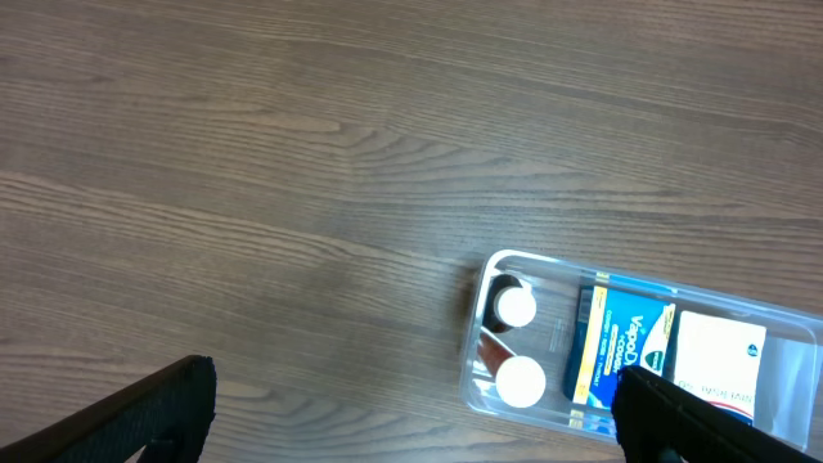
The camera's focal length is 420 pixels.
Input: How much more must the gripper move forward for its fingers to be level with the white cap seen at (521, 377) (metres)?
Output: 0.143
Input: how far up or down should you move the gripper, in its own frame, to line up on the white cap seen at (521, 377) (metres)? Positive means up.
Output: -0.143
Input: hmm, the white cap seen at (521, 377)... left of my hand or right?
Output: right
